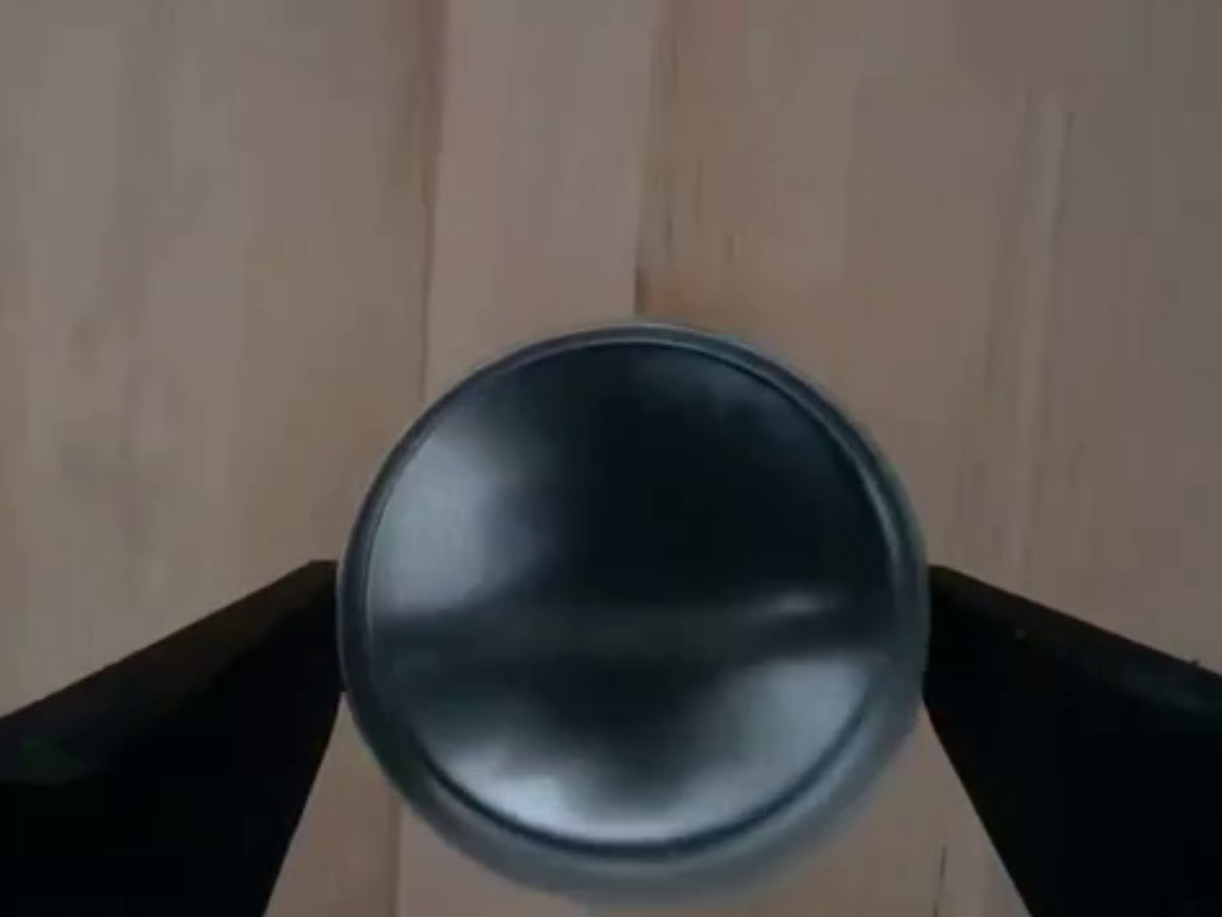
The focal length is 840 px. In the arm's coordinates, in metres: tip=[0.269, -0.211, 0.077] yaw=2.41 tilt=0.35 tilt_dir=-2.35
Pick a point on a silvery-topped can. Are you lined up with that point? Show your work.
Silvery-topped can: at (633, 617)
Going straight down, the gripper lands at: (642, 607)
Error right in the image ≈ -0.003 m
Error up in the image ≈ 0.002 m
Image right, in the arm's axes = (cos(yaw), sin(yaw)) = (cos(2.41), sin(2.41)) = (-0.744, 0.668)
Image up, in the arm's axes = (-sin(yaw), cos(yaw)) = (-0.668, -0.744)
Move = error right · image right + error up · image up = -0.003 · (-0.744, 0.668) + 0.002 · (-0.668, -0.744) = (0.001, -0.003) m
Goal = tip + move = (0.269, -0.211) + (0.001, -0.003) = (0.270, -0.214) m
Length of the move = √(0.001² + (-0.003)²) = 0.003 m
Lined up (within 0.02 m)? 0.003 < 0.02, so yes
